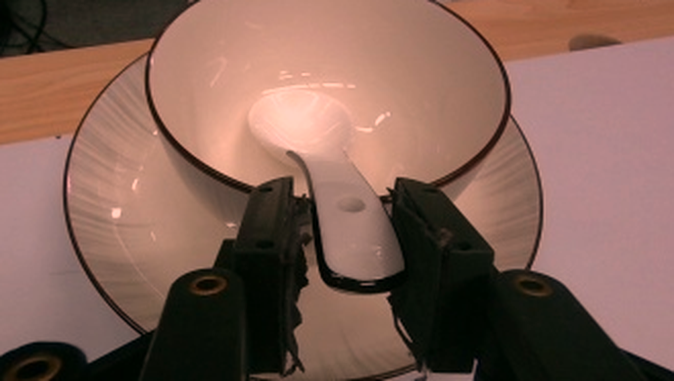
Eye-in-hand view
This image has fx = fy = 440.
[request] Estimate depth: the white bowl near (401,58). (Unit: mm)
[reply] about 178 mm
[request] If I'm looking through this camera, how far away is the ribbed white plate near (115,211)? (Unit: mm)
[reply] about 160 mm
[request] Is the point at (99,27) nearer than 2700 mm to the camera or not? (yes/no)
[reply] yes
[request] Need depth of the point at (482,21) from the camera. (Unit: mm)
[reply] about 336 mm
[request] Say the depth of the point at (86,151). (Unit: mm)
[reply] about 163 mm
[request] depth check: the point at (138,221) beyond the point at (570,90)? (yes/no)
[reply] no
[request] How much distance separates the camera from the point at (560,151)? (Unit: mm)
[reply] about 233 mm
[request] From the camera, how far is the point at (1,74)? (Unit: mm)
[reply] about 250 mm
